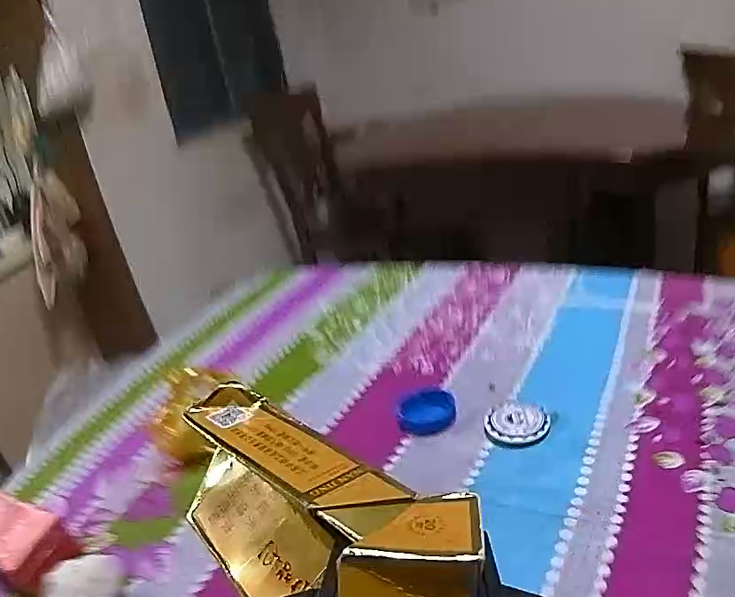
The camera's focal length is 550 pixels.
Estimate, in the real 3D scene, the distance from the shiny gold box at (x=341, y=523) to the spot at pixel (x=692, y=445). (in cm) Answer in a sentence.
They're about 27.7cm apart.

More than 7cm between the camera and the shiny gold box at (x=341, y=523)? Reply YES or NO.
YES.

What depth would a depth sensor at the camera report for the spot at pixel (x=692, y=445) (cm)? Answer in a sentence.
It's 27.9cm away.

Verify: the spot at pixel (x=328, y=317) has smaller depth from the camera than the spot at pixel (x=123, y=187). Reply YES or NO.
YES.

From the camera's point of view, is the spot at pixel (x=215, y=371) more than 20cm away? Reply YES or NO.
YES.

